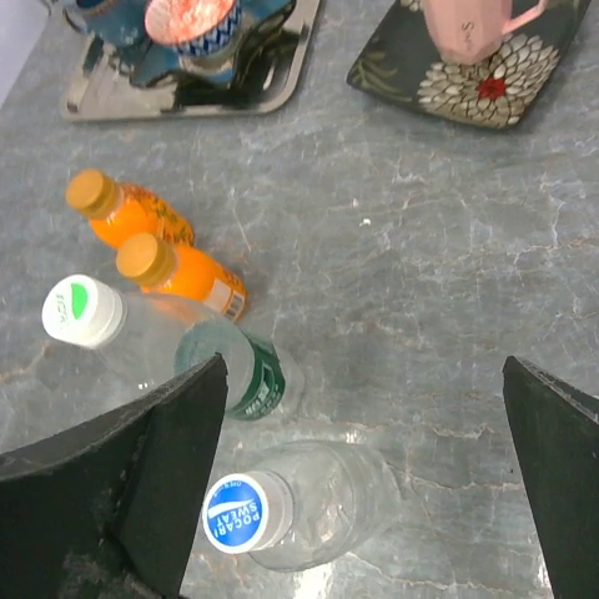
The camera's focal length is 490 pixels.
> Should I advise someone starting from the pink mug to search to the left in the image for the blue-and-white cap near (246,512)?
yes
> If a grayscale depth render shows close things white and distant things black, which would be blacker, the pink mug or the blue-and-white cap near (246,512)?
the pink mug
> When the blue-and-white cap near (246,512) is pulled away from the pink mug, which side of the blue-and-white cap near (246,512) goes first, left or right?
left
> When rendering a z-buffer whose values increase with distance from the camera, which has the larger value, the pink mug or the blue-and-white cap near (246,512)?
the pink mug
